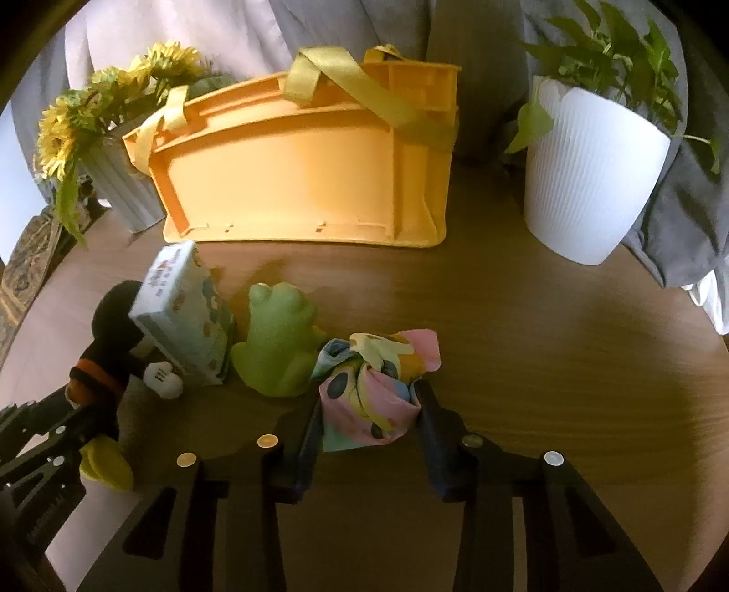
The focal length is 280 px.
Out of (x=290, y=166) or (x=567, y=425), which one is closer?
(x=567, y=425)

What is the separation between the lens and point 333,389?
0.102 meters

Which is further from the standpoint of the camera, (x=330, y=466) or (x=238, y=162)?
(x=238, y=162)

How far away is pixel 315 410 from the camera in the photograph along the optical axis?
0.095 metres

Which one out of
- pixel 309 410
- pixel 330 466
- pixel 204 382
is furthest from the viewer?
pixel 204 382

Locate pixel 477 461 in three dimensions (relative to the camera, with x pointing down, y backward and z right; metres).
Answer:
(0.042, -0.067, 0.031)

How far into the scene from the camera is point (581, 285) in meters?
0.188

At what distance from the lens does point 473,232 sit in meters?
0.231

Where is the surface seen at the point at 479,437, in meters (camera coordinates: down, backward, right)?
(0.039, -0.076, 0.034)

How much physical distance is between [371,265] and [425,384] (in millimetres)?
115

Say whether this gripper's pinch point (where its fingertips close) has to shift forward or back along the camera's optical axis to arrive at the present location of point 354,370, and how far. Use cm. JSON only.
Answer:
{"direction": "back", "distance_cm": 2.2}

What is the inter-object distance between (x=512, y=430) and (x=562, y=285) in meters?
0.133

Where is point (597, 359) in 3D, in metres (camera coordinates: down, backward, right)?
(0.032, -0.144, 0.158)

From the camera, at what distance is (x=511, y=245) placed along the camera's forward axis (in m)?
0.219

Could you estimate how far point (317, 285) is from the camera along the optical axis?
193 millimetres

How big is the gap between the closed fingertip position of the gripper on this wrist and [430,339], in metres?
0.037

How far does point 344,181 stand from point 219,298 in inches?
4.56

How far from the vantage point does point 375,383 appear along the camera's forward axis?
0.327ft

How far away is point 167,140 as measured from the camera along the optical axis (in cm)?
15.3

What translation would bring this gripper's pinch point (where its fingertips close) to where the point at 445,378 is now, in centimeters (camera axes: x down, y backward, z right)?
(-0.1, -1.7, 4.1)

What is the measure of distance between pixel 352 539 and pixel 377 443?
5.2 cm

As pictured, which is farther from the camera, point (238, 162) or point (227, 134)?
point (238, 162)

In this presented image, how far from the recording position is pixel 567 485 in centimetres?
5.1

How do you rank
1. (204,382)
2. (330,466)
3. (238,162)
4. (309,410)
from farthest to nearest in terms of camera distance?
1. (238,162)
2. (204,382)
3. (330,466)
4. (309,410)

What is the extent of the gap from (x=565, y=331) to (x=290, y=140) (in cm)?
23.0

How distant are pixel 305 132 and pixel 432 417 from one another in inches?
7.03

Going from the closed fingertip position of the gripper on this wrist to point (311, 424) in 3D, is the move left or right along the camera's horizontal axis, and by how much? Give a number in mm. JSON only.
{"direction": "left", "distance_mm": 20}
